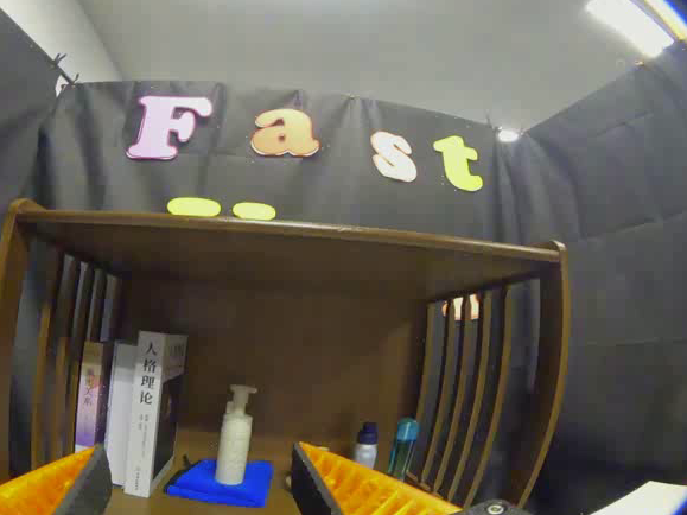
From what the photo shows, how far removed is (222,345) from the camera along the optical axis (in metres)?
0.584

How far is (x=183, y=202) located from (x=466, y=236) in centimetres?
93.4

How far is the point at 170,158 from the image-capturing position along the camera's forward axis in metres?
1.108

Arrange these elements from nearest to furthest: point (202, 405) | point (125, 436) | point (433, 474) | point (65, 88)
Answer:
point (125, 436)
point (433, 474)
point (202, 405)
point (65, 88)

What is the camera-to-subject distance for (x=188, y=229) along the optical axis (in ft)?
0.999

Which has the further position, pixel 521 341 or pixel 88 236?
pixel 521 341

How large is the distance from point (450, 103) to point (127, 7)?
89.78 inches

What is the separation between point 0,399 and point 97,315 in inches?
9.54

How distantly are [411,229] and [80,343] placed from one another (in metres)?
1.015

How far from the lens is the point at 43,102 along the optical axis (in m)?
0.945

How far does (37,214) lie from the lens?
0.878ft

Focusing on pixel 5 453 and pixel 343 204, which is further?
pixel 343 204

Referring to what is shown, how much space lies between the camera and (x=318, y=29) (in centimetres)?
204.8

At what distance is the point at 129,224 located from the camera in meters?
0.289

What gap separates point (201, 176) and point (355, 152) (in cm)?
51.8

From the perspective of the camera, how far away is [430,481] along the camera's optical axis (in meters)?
0.493

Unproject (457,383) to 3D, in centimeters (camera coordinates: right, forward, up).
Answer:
(17.4, 51.0, -19.1)

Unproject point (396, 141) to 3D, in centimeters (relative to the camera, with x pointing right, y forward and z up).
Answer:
(21.7, 134.2, 46.4)

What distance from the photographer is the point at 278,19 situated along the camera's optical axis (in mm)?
1957

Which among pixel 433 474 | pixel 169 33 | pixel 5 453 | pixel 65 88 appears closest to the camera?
pixel 5 453

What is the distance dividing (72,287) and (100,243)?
0.310ft

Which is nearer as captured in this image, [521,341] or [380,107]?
[521,341]

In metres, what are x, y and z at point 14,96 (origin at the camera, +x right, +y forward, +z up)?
(-0.957, 0.805, 0.643)
